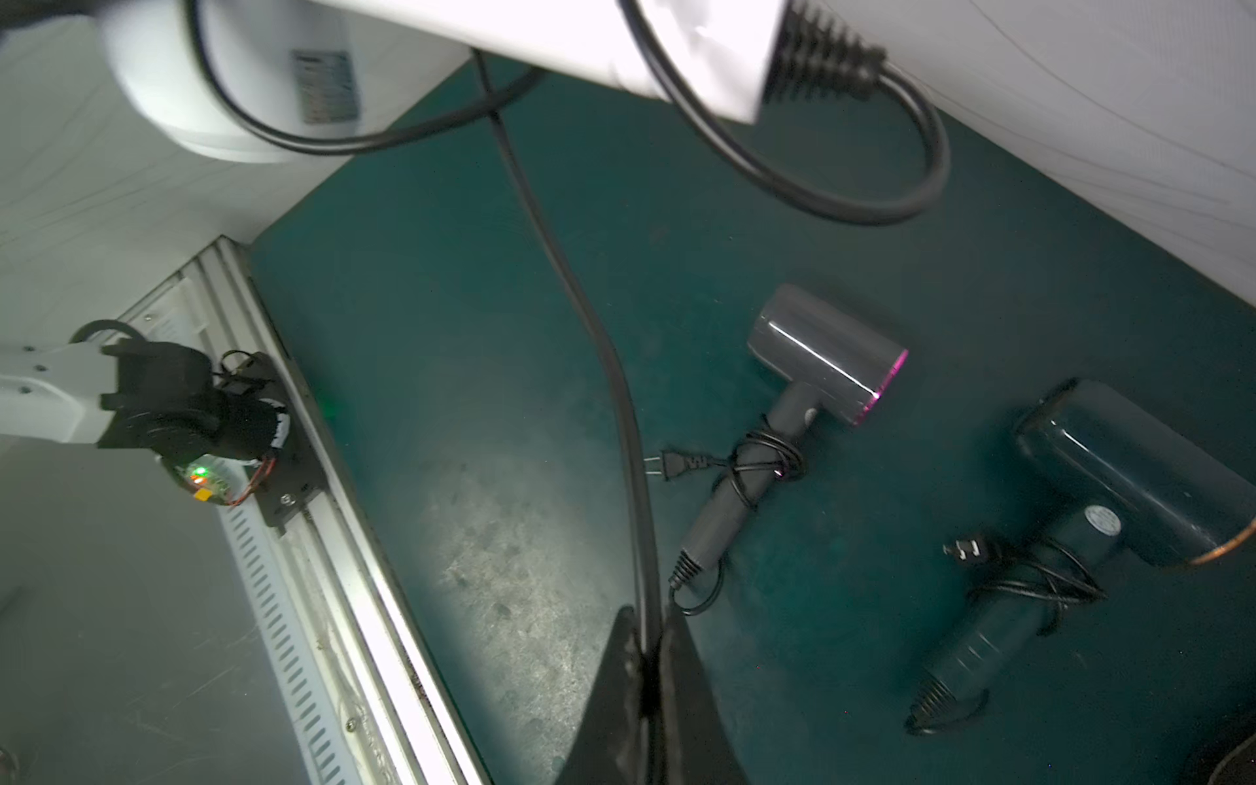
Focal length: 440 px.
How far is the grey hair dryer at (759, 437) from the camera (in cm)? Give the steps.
Actual size ≈ 22.4 cm
Endpoints: (681, 546), (848, 316)
Size in the image = sqrt((848 - 681)^2 + (546 - 316)^2) = 284 px
Distance = focal length * actual size / size in the image = 440 * 22.4 / 284 = 34.7 cm
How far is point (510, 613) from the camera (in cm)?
40.9
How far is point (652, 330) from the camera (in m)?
0.468
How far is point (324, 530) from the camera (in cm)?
47.0
